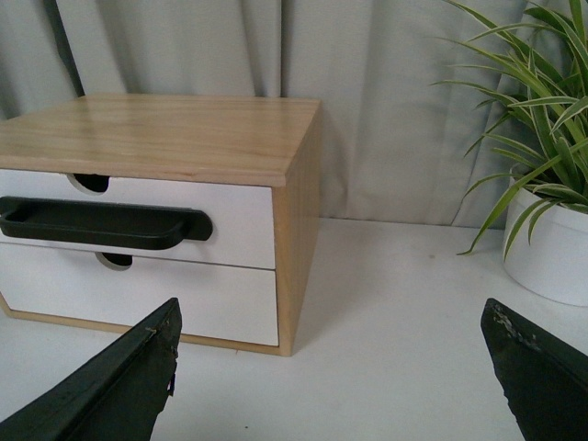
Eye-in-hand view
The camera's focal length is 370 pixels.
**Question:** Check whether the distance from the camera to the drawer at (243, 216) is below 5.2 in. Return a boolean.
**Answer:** false

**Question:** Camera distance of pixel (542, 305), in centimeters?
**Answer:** Depth: 44.5 cm.

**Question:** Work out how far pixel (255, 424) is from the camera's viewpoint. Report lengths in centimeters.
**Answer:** That's 32.1 cm.

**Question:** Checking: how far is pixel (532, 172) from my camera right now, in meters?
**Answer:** About 0.423 m from the camera.

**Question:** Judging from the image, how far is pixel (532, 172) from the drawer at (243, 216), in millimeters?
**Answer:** Around 348 mm.

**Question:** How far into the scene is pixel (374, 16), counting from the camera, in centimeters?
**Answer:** The depth is 44.8 cm.

